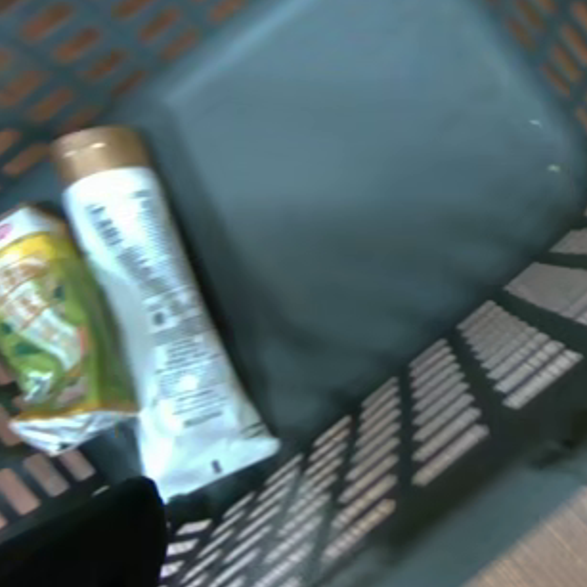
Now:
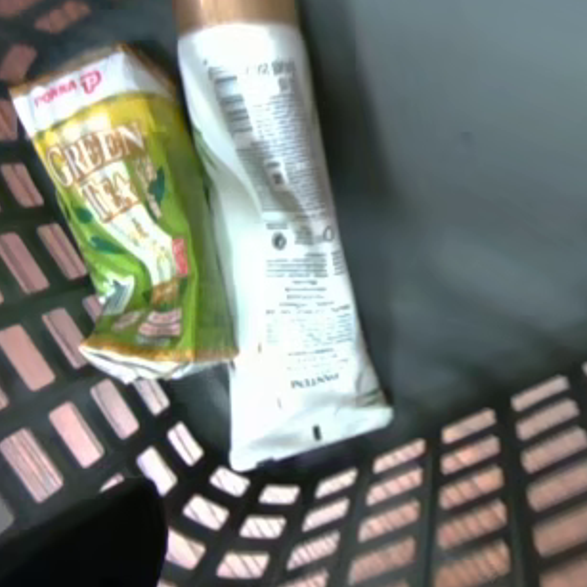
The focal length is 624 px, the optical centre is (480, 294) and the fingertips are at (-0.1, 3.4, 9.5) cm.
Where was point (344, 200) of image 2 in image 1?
[208, 283]
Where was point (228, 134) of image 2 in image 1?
[107, 248]
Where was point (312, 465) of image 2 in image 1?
[218, 499]
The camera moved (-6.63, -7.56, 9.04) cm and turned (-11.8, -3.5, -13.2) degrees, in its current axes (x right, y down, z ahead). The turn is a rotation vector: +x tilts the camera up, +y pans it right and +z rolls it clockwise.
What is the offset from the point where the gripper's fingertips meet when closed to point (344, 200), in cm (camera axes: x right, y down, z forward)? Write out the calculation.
Same point in image 1: (208, 283)
Lens distortion: small
With the camera's turn undone = (208, 283) rotated by (11.8, 3.5, 13.2) degrees = (268, 96)
Parallax in y = 96 - 200 = -104 px
Pixels from centre = 96 - 294 = -198 px
Depth = (focal length * move down - pixels from centre * move ahead) / parallax = (624 * (-7.56) - (-198) * 9.04) / (-104) = (-4717.44 - (-1789.92)) / (-104) = -2927.52 / (-104) = 28.1 cm
Right of the camera = (x - centre x) * depth / focal length = (344 - 480) * 28.1 / 624 = -6.1 cm
Down from the camera = (y - centre y) * depth / focal length = (200 - 294) * 28.1 / 624 = -4.2 cm
From the fingertips = (right, down, depth) - fingertips = (-6.1, -4.2, 28.1) - (-0.1, 3.4, 9.5) = (-6.0, -7.6, 18.6) cm
Would the fingertips close on that exact spot? no
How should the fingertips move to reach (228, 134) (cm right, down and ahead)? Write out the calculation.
Same point in image 1: (107, 248)
Lens distortion: small
With the camera's turn undone = (107, 248) rotated by (11.8, 3.5, 13.2) degrees = (175, 37)
Parallax in y = 37 - 134 = -97 px
Pixels from centre = 37 - 294 = -257 px
Depth = (focal length * move down - pixels from centre * move ahead) / parallax = (624 * (-7.56) - (-257) * 9.04) / (-97) = (-4717.44 - (-2323.28)) / (-97) = -2394.16 / (-97) = 24.7 cm
Right of the camera = (x - centre x) * depth / focal length = (228 - 480) * 24.7 / 624 = -10.0 cm
Down from the camera = (y - centre y) * depth / focal length = (134 - 294) * 24.7 / 624 = -6.3 cm
From the fingertips = (right, down, depth) - fingertips = (-10.0, -6.3, 24.7) - (-0.1, 3.4, 9.5) = (-9.9, -9.7, 15.2) cm
Would the fingertips close on that exact spot? no
